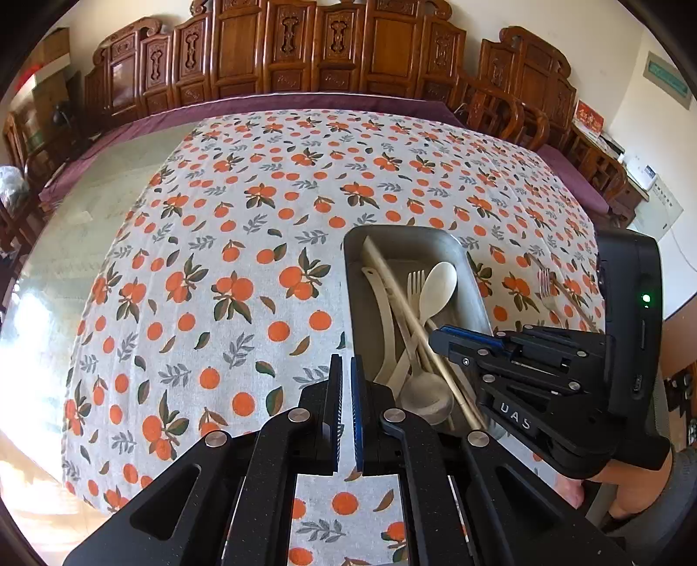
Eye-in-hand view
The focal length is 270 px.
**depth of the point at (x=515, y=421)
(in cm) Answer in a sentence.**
Along the camera's viewing axis, the point at (x=515, y=421) is 10.3 cm out.

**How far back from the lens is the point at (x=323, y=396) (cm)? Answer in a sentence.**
The distance between the lens and the point at (x=323, y=396) is 9.5 cm.

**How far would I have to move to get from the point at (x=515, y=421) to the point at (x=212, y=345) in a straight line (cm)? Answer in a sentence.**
Between the point at (x=515, y=421) and the point at (x=212, y=345), the distance is 24.7 cm.

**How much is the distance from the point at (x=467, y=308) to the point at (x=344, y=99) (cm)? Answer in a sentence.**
The vector from the point at (x=467, y=308) to the point at (x=344, y=99) has a length of 105.0 cm.

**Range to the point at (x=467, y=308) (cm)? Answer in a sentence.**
From where the picture was taken, the point at (x=467, y=308) is about 24.1 cm away.

